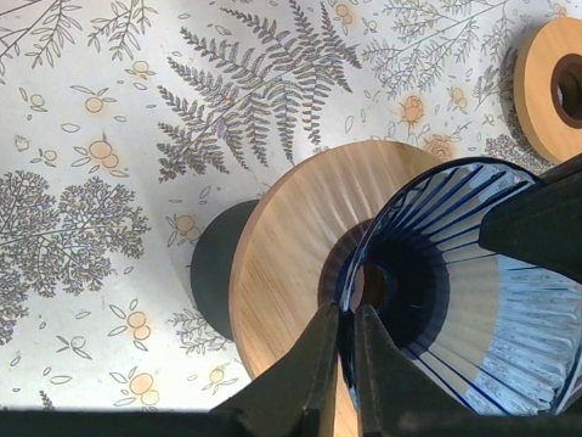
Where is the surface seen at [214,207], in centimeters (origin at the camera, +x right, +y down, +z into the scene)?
(-4.5, -0.6, 32.4)

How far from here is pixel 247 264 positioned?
7.07 inches

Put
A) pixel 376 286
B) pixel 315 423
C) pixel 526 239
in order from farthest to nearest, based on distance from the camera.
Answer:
pixel 376 286
pixel 526 239
pixel 315 423

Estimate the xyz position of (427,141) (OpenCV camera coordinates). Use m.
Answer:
(0.102, -0.057, 0.383)

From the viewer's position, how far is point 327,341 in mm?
111

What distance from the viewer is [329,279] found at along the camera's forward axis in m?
0.19

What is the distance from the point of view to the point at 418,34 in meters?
0.38

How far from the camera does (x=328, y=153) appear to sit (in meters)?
0.19

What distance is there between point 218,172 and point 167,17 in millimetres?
92

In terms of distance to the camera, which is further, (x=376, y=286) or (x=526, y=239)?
(x=376, y=286)

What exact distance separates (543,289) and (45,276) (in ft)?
0.81

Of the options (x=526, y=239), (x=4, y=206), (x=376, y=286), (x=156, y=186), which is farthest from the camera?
(x=156, y=186)

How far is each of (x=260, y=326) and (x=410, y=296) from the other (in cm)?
6.6

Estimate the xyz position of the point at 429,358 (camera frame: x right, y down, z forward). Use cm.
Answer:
(5.5, 5.5, 20.0)

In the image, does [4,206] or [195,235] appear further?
[195,235]

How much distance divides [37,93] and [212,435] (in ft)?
0.96

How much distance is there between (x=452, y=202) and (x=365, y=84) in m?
0.21

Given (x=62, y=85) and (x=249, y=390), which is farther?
(x=62, y=85)

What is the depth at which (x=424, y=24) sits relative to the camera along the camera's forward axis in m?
0.39

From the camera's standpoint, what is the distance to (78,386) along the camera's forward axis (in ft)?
0.96

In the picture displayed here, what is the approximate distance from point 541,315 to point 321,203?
0.09m

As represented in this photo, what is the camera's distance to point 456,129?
0.39 m

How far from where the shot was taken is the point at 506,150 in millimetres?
413
